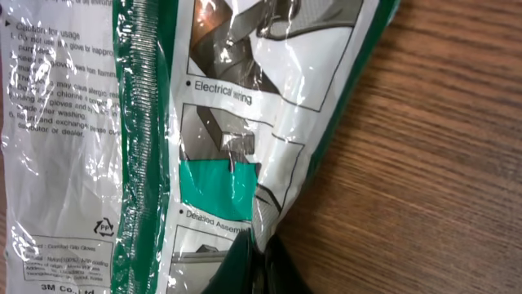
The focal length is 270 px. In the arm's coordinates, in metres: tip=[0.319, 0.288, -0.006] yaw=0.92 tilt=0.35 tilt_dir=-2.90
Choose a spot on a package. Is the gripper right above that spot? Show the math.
Package: pixel (133, 203)
Where the gripper would land: (262, 234)
Gap right in the picture ≈ -0.059 m
Gap up in the picture ≈ 0.004 m
Picture right, in the arm's axes = (cos(yaw), sin(yaw)) = (cos(0.92), sin(0.92)) = (0.606, 0.796)
Picture up, in the arm's axes = (-sin(yaw), cos(yaw)) = (-0.796, 0.606)
Move = gap right * picture right + gap up * picture up = -0.059 * (0.606, 0.796) + 0.004 * (-0.796, 0.606) = (-0.039, -0.045) m
Goal = tip + move = (0.319, 0.288) + (-0.039, -0.045) = (0.280, 0.243) m
Distance to move = sqrt((-0.039)^2 + (-0.045)^2) = 0.060 m
Lined up (within 0.02 m)? 0.060 >= 0.02, so no
